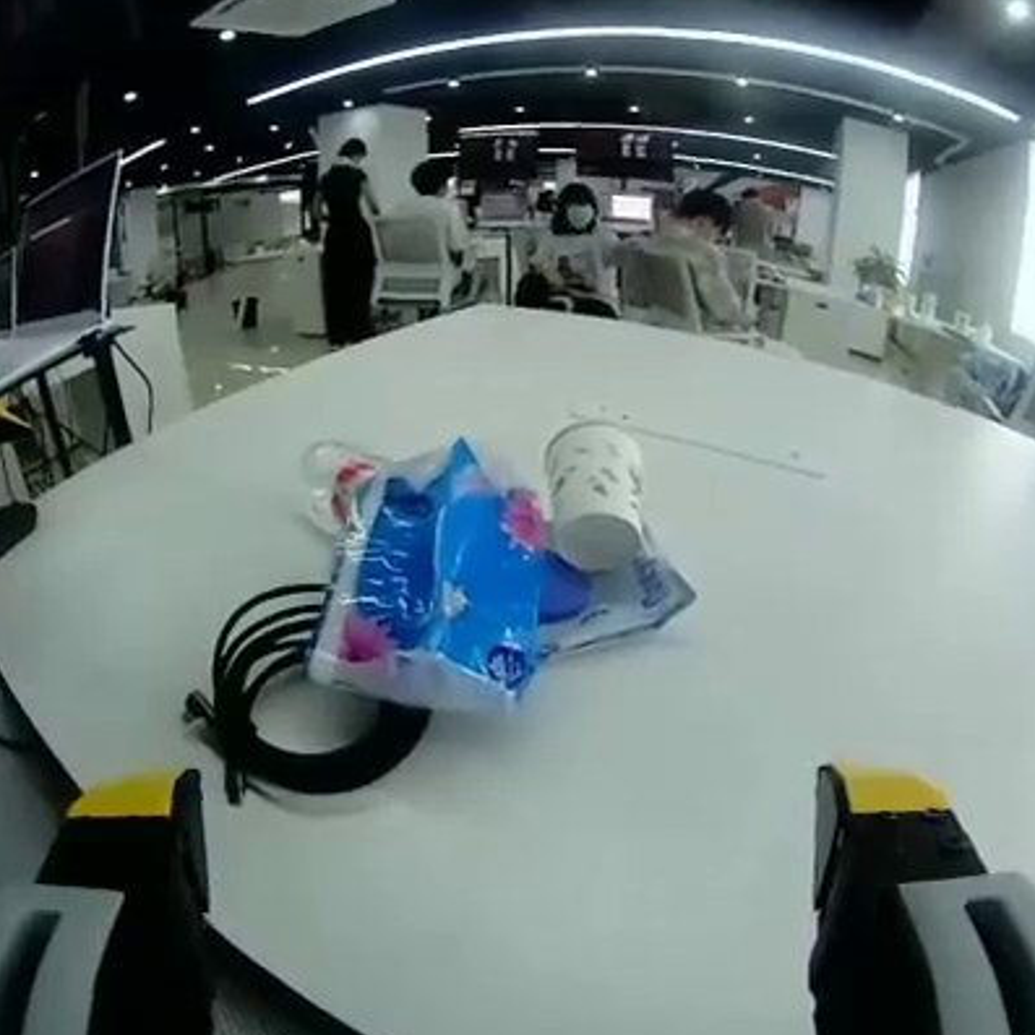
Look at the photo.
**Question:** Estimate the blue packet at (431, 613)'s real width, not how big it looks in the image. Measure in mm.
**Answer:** 107 millimeters

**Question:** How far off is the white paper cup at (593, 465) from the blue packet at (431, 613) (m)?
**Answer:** 0.161 meters

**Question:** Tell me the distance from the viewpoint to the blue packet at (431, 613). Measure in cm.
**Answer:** 23.2 centimeters

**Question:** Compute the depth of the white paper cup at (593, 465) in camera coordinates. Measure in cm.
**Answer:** 34.3 centimeters

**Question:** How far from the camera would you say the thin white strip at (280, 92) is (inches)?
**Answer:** 149.1 inches

